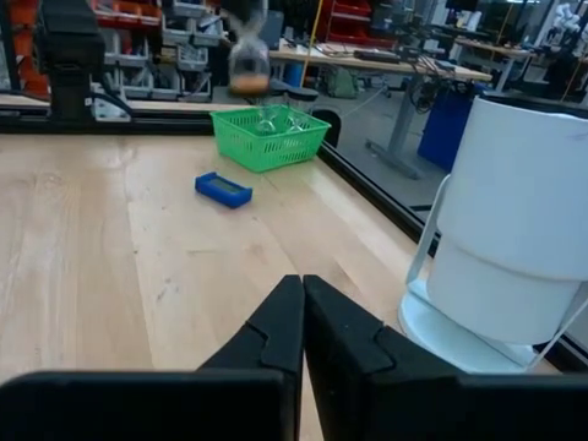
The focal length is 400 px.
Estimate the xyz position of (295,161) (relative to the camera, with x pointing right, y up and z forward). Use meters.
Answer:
(0.002, 0.087, 0.596)

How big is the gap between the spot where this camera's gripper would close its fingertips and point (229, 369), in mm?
52

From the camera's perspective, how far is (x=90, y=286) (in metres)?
0.308

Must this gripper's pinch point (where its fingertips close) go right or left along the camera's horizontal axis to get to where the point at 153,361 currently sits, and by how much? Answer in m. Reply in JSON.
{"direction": "left", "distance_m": 0.096}

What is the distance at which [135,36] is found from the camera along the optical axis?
1973 millimetres

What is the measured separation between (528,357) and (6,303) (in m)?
0.391

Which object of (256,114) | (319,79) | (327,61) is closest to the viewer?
(256,114)

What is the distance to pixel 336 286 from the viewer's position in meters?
0.369

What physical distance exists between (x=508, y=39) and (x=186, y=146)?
17.247 ft

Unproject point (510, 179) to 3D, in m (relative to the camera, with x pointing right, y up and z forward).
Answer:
(0.123, 0.023, 0.239)

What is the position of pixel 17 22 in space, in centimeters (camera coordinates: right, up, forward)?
(-142.2, 102.1, 195.6)

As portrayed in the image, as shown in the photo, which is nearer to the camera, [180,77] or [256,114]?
[256,114]

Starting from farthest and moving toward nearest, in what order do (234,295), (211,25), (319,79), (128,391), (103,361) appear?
(319,79)
(211,25)
(234,295)
(103,361)
(128,391)

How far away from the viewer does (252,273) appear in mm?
362

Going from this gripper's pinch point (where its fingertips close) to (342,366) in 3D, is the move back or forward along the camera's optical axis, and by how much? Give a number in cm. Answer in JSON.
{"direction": "back", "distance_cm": 4.2}

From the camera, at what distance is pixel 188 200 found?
0.454m

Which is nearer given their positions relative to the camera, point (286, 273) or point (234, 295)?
point (234, 295)

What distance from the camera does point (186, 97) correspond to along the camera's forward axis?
7.031 feet

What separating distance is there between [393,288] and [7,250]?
0.345 meters

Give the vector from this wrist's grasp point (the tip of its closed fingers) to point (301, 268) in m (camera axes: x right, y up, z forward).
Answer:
(0.005, -0.026, 0.272)

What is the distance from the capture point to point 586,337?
171.4 cm

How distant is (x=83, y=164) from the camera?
484mm

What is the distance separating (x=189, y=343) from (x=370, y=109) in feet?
14.080

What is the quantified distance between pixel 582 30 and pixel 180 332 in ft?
19.426

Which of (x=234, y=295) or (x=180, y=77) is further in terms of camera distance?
(x=180, y=77)

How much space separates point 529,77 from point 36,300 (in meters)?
5.800

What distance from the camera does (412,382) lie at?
45 mm
